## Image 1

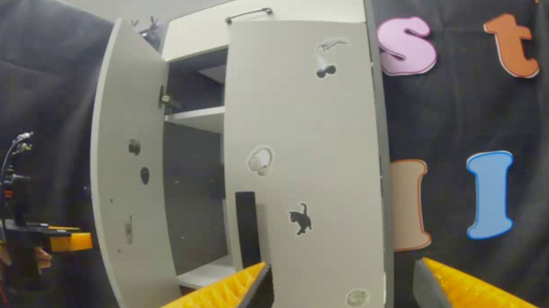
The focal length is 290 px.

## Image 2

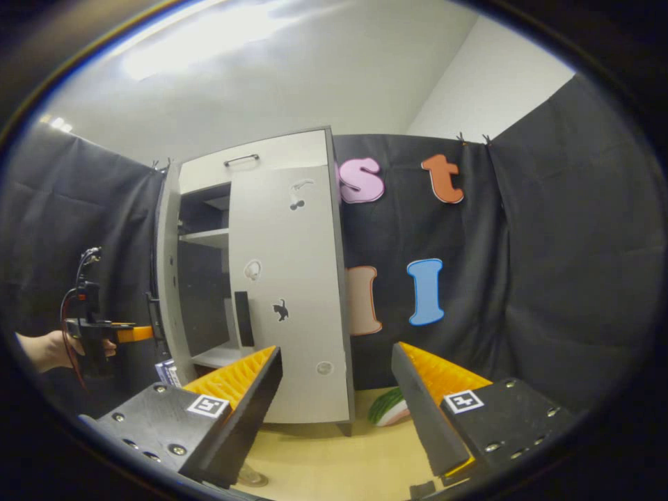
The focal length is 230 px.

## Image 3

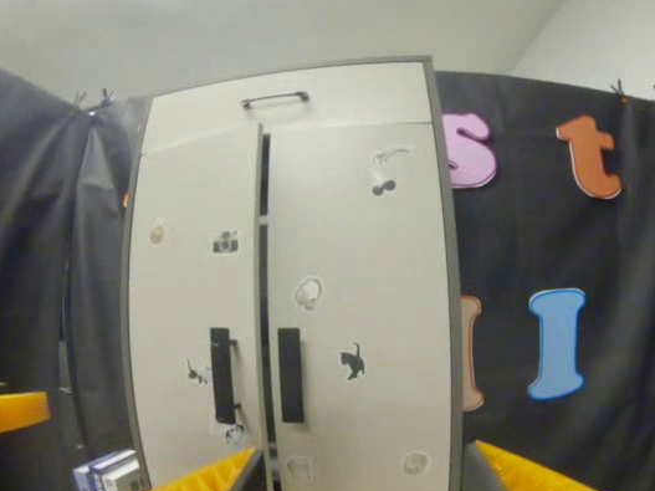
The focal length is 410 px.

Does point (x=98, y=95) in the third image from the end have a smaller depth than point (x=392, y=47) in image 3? Yes
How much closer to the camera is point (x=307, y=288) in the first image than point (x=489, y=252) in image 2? 40.0 cm
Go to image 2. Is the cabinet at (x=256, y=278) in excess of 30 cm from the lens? Yes
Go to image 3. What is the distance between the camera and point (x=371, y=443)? 49.8 cm
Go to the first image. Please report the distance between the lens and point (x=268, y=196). 50.5 cm
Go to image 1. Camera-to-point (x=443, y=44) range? 77.2 cm
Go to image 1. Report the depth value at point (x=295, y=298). 47.6 cm
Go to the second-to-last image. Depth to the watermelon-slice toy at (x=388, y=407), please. 57.7 cm
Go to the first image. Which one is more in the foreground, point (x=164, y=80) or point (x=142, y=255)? Point (x=142, y=255)
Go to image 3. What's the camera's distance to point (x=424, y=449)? 48.9 cm
